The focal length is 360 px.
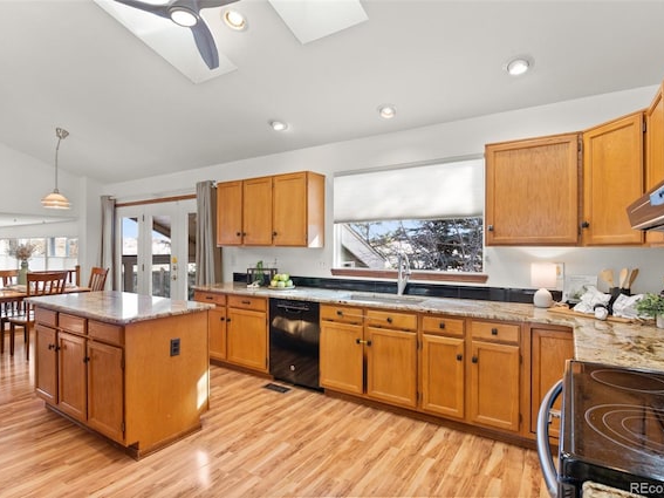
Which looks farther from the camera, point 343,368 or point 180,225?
point 180,225

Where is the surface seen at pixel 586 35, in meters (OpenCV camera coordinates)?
(1.58, -1.33, 2.23)

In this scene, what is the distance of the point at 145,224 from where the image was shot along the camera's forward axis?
599cm

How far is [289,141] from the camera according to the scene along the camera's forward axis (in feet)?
13.4

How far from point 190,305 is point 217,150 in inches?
102

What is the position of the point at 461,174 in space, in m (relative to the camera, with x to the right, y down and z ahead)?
(1.18, -0.68, 3.26)

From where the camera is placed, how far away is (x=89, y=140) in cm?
489

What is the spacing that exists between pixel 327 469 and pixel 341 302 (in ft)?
4.18

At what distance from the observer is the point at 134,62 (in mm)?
3212

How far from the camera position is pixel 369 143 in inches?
148

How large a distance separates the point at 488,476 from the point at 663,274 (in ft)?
6.00

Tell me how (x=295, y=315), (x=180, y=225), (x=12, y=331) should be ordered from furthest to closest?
1. (x=180, y=225)
2. (x=12, y=331)
3. (x=295, y=315)

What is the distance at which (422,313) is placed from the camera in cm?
273

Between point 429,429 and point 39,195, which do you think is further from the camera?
point 39,195

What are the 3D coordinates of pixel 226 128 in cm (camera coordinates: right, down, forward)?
(-118, -135, 400)

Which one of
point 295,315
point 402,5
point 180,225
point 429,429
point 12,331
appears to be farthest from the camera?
point 180,225

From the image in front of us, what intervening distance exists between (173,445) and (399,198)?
9.16 ft

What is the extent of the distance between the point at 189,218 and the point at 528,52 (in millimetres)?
4688

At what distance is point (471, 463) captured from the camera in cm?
224

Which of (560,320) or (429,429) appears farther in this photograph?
(429,429)

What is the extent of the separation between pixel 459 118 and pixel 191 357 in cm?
299

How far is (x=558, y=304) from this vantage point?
8.76ft

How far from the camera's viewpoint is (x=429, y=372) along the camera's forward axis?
2.69 metres
